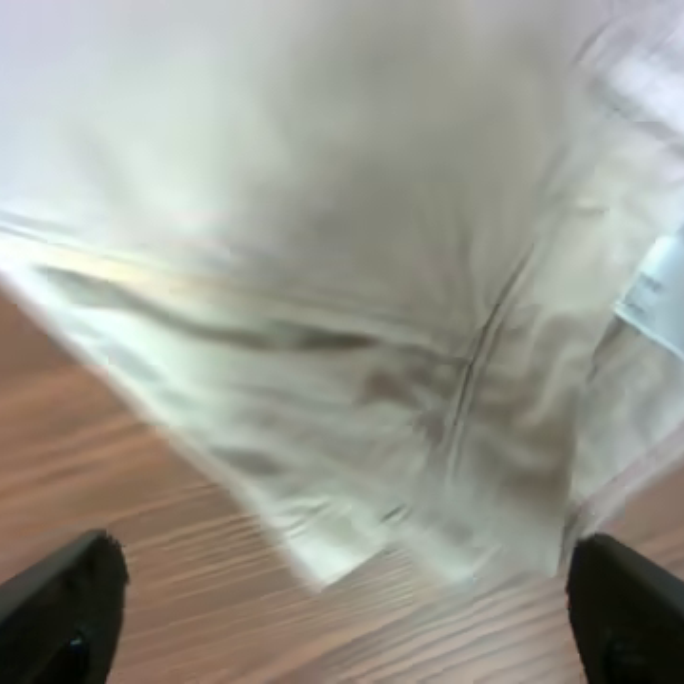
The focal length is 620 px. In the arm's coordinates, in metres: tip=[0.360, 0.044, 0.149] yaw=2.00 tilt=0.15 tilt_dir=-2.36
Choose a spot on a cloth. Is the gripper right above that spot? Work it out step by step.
Cloth: pixel (320, 206)
Going straight down, the gripper lands at: (368, 316)
Offset right in the picture ≈ -0.019 m
Offset up in the picture ≈ 0.043 m
Picture right, in the arm's axes = (cos(yaw), sin(yaw)) = (cos(2.00), sin(2.00)) = (-0.416, 0.909)
Picture up, in the arm's axes = (-sin(yaw), cos(yaw)) = (-0.909, -0.416)
Move = offset right · picture right + offset up · picture up = -0.019 · (-0.416, 0.909) + 0.043 · (-0.909, -0.416) = (-0.031, -0.035) m
New position = tip + move = (0.360, 0.044) + (-0.031, -0.035) = (0.329, 0.009) m
Length of the move = √((-0.031)² + (-0.035)²) = 0.047 m
Lined up (within 0.02 m)? 0.047 ≥ 0.02, so no
